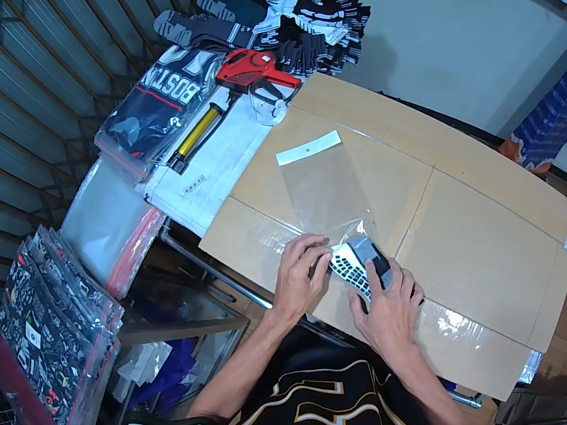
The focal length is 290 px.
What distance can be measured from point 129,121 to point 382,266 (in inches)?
28.73

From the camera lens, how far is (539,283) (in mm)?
435

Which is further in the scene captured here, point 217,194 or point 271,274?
point 217,194

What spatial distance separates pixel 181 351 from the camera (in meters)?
0.90

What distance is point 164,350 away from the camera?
718 mm

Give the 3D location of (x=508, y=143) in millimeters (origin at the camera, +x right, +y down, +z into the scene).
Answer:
(1237, -414, 1243)

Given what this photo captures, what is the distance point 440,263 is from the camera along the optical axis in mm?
500

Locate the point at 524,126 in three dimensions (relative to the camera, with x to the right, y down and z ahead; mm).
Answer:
(1234, -481, 1085)

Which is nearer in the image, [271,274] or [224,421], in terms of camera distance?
[224,421]

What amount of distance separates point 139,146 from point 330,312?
588 millimetres

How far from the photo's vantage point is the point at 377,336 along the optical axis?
1.346 ft

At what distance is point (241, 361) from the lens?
44.1 cm

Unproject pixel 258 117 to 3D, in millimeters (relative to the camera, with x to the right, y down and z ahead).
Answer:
(-65, -229, 679)

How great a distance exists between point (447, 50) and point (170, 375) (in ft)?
6.52

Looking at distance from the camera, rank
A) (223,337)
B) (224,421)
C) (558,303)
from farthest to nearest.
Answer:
(223,337), (558,303), (224,421)

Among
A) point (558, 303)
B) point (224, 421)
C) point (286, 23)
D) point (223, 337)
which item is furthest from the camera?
point (223, 337)

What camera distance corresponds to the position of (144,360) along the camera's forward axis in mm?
640

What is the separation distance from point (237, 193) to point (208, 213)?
7.9cm

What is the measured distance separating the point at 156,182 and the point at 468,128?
180.4 centimetres

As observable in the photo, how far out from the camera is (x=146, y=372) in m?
0.66

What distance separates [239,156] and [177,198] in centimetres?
17.1

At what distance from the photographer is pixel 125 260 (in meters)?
0.69

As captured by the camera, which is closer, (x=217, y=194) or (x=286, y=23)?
(x=217, y=194)
